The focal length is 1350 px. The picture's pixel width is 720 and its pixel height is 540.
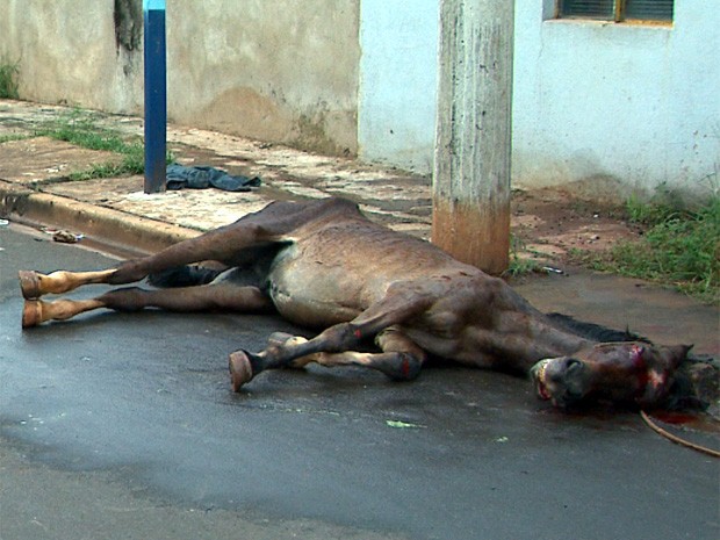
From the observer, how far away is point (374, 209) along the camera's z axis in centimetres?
984

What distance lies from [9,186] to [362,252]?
4947 millimetres

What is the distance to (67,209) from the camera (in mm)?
9969

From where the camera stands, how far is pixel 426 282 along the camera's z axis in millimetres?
6117

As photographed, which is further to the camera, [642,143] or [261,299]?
[642,143]

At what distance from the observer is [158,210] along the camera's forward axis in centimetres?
973

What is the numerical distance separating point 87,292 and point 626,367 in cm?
340

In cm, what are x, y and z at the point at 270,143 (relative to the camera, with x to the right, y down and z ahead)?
(-86, -121, 1296)

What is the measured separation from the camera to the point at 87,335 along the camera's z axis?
264 inches

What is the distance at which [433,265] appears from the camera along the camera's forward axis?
6.37 m

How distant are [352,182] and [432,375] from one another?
5.11 metres

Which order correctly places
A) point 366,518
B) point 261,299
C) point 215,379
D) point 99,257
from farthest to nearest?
1. point 99,257
2. point 261,299
3. point 215,379
4. point 366,518

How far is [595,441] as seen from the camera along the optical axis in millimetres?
5293

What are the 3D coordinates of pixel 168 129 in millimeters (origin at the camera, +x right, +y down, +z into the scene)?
(-1960, -1442, 13867)

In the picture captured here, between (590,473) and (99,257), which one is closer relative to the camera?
(590,473)

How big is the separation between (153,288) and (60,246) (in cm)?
192

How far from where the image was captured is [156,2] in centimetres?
1005

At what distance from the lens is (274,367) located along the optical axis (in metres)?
5.88

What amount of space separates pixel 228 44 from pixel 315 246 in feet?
22.7

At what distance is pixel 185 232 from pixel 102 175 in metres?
2.46

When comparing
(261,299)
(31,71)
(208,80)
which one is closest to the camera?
(261,299)

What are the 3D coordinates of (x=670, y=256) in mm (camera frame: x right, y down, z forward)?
(1866, -84, 8117)

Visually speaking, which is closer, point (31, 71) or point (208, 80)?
point (208, 80)
